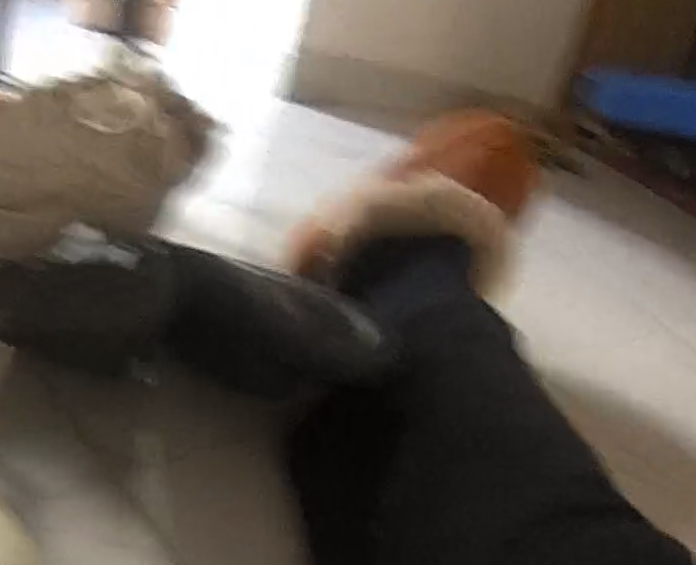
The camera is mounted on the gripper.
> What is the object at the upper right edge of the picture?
It is a blurry, flat blue object that can't be identified clearly.
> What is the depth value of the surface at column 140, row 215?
~493 millimetres
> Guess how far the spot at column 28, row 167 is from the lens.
~378 millimetres
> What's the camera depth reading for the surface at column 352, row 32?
~1430 millimetres
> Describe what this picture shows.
A motion-blurred indoor view shows a dark arm-like shape with a tan band and an orange end reaching over a pale floor, beside a crumpled-looking tan object and a long black object on the left, with a bright light at the top.
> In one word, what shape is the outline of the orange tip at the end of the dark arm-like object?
Rounded
